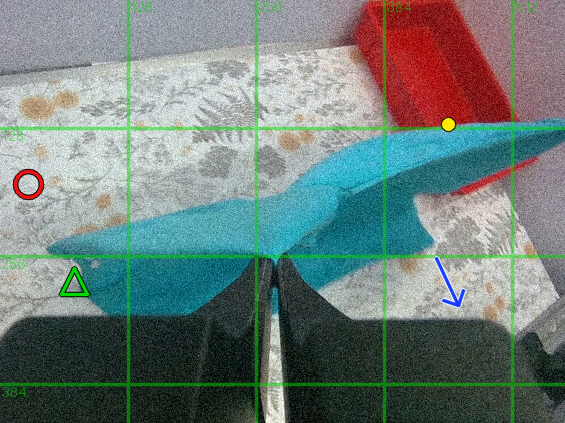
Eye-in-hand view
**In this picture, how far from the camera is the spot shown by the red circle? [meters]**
0.453

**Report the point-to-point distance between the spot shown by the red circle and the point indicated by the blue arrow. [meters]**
0.747

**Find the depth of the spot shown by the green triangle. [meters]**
0.442

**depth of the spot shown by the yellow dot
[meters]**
0.801

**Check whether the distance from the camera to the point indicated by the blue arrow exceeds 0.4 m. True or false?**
True

